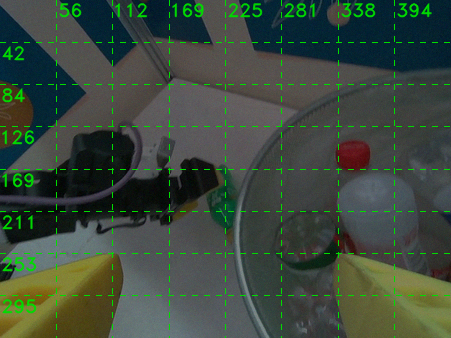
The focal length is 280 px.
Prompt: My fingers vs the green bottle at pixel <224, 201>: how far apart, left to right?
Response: left by 4 millimetres

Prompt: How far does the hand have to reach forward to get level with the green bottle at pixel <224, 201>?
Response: about 338 millimetres

